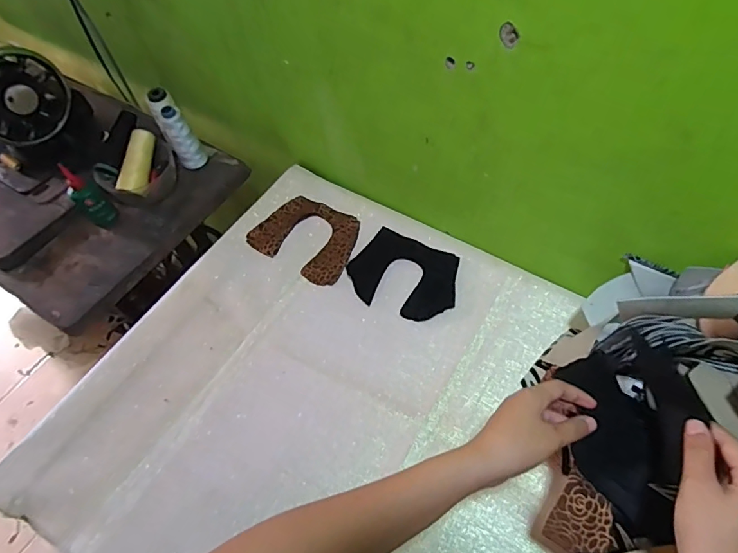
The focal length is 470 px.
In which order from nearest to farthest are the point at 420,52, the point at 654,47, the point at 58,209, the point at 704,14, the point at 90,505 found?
the point at 704,14 → the point at 654,47 → the point at 420,52 → the point at 90,505 → the point at 58,209

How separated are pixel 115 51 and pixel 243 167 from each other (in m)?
0.314

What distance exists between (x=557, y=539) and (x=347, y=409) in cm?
28.5

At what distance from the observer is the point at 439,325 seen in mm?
656

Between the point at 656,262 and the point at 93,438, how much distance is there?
719mm

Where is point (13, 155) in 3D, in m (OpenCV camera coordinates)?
(-0.604, -0.206, 0.863)

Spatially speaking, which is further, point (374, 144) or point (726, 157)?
point (374, 144)

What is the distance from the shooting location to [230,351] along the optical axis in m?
0.676

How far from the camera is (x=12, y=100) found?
2.451 feet

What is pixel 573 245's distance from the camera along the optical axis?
595 mm

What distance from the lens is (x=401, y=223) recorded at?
2.454 ft

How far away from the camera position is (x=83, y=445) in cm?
62.5

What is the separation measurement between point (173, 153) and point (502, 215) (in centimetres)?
56.3

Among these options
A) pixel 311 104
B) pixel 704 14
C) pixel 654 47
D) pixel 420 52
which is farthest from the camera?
pixel 311 104

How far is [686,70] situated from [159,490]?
2.270ft

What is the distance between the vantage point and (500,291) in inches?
26.37

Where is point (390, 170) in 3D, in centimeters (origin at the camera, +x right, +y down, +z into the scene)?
(3.4, -15.8, 70.8)

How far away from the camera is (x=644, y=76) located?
38.7cm

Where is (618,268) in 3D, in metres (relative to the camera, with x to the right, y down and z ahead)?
(0.312, -0.010, 0.568)

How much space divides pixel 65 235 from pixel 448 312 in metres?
0.644

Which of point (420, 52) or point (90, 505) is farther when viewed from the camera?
point (90, 505)

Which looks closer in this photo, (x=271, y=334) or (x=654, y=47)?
(x=654, y=47)

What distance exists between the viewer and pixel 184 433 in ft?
2.028
